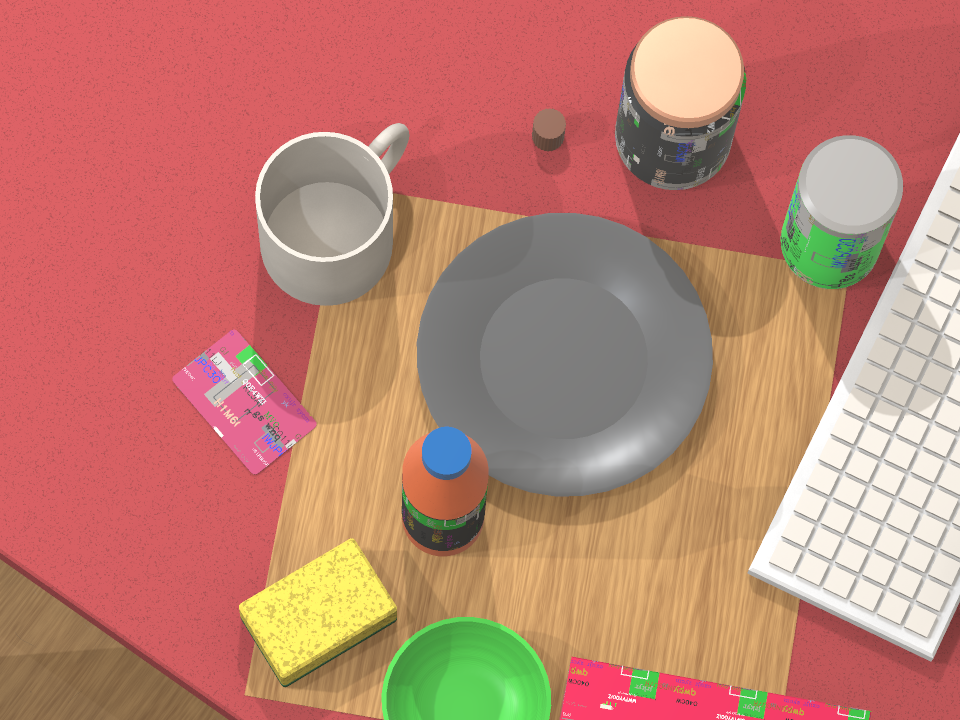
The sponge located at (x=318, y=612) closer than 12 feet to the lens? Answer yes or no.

yes

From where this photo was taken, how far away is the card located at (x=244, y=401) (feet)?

around 8 feet

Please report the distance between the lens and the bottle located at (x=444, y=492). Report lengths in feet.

around 7 feet

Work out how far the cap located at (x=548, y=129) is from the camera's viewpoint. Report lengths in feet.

around 8 feet

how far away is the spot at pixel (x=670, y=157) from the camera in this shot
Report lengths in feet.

around 8 feet

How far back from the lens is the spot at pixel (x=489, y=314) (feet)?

around 8 feet

